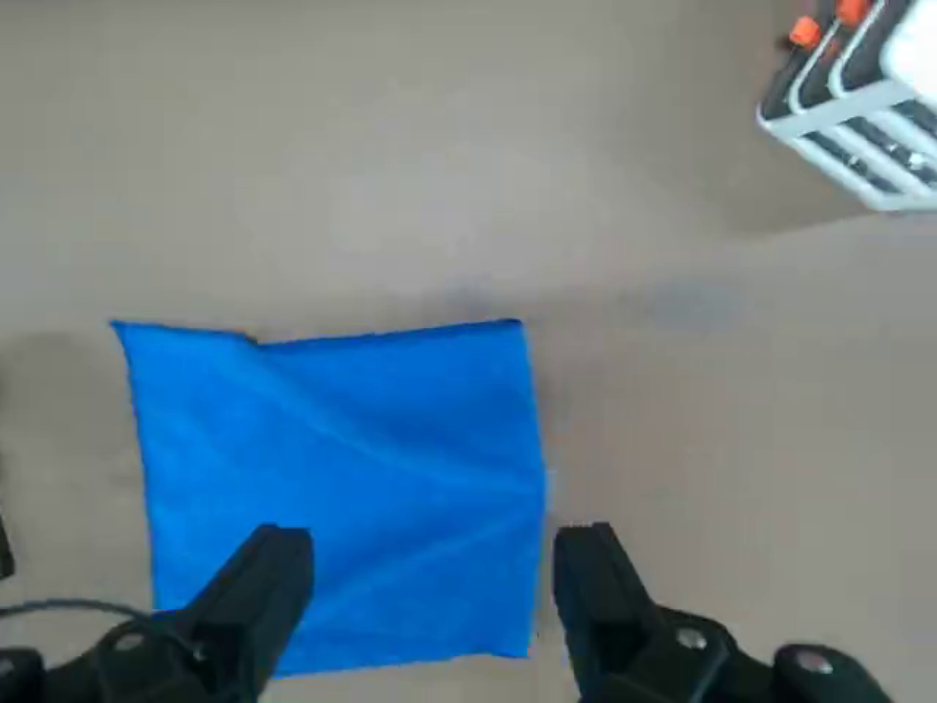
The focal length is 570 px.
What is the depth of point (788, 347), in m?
0.548
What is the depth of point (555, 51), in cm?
49.2
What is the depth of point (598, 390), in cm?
54.7
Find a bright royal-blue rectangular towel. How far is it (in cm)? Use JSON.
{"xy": [391, 445], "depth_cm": 53.7}
